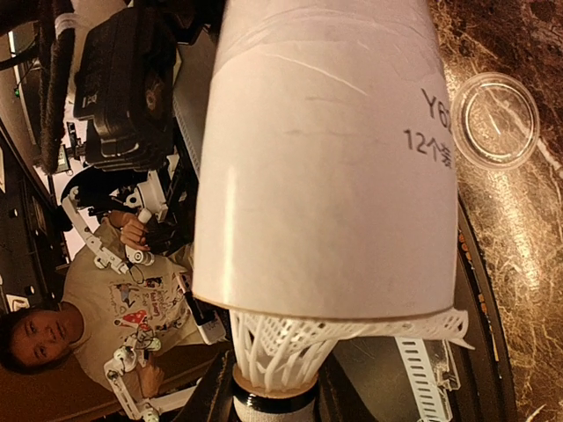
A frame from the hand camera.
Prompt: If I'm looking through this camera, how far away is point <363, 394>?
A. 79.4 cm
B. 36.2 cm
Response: B.

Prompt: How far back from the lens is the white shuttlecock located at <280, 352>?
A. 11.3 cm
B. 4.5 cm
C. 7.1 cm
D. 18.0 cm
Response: C.

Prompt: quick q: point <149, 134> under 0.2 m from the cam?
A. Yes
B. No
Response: A.

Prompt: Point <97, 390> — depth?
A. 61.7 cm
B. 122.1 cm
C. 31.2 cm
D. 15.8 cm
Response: B.

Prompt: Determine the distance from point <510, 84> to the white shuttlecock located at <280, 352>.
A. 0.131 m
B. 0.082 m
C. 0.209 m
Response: C.

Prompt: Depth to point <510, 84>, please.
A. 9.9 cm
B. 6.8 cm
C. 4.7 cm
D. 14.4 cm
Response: D.

